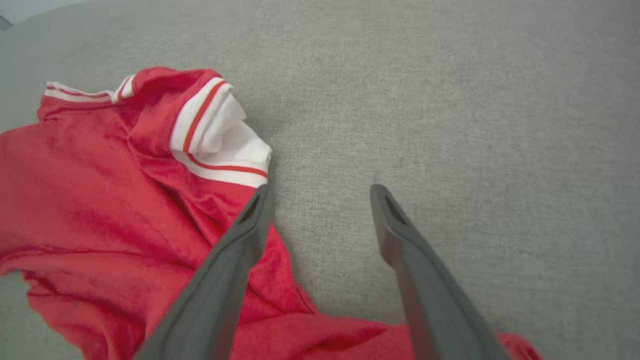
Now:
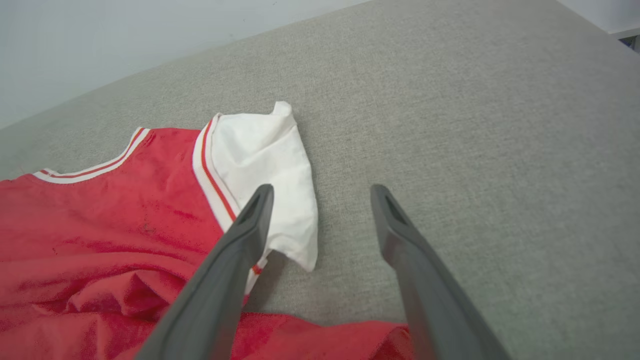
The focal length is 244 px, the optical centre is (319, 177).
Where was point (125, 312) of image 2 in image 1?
hidden
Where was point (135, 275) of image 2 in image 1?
hidden
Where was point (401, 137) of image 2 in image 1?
[549, 163]
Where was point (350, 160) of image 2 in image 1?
[488, 172]
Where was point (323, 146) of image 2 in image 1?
[458, 146]
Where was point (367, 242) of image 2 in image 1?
[494, 269]
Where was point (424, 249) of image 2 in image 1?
on the gripper
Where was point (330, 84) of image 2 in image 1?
[471, 67]
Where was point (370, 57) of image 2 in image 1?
[523, 47]
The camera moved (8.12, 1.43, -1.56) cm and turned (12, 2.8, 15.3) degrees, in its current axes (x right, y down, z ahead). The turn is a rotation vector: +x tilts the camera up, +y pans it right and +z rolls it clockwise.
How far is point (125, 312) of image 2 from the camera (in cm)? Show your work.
Same point in image 1: hidden, so can't triangulate
Estimated depth ≈ 13.9 cm
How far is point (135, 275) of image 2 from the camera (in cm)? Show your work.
Same point in image 1: hidden, so can't triangulate
Estimated depth ≈ 14.5 cm
